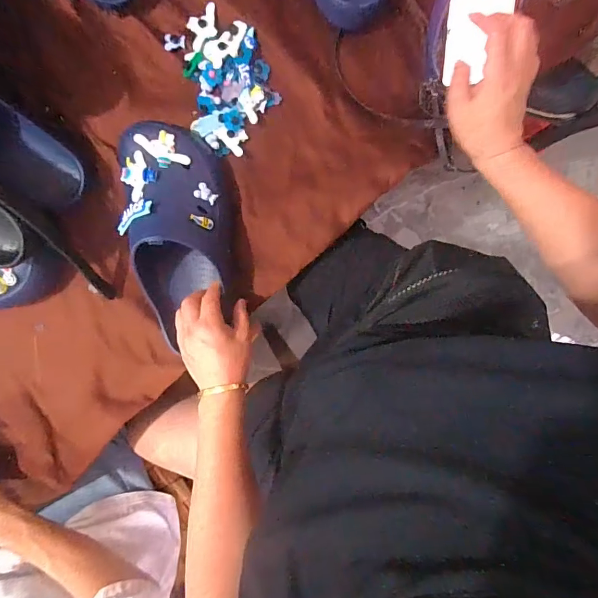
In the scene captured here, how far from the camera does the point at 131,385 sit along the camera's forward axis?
568mm

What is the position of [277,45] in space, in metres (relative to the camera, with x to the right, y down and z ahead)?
(-0.026, -0.322, 0.513)

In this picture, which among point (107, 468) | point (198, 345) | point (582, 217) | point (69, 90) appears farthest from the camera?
point (107, 468)

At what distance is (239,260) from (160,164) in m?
0.142

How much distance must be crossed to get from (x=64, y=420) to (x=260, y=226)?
1.213 feet

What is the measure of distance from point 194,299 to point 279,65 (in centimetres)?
31.4

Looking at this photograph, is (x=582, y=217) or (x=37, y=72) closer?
(x=582, y=217)

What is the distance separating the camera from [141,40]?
0.511 meters

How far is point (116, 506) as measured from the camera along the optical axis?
698 millimetres

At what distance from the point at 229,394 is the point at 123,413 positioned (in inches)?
8.51

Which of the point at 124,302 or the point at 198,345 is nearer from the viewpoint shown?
the point at 198,345

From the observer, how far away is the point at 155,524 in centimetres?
71.6

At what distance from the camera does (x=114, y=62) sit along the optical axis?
51.1cm

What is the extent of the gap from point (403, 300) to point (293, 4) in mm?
396

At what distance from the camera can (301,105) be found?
0.513 metres

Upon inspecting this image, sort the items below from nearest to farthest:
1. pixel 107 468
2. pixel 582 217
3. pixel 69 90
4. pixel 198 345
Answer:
pixel 582 217, pixel 198 345, pixel 69 90, pixel 107 468

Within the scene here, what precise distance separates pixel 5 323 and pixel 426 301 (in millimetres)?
545

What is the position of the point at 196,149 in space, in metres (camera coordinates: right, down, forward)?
(-0.121, -0.178, 0.486)

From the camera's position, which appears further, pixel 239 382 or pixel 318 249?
pixel 318 249

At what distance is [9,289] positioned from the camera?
51.1 centimetres

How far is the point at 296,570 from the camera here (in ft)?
0.792

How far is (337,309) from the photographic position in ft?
1.856

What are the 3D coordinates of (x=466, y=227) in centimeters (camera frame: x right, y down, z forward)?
(46.6, -19.8, 109.7)
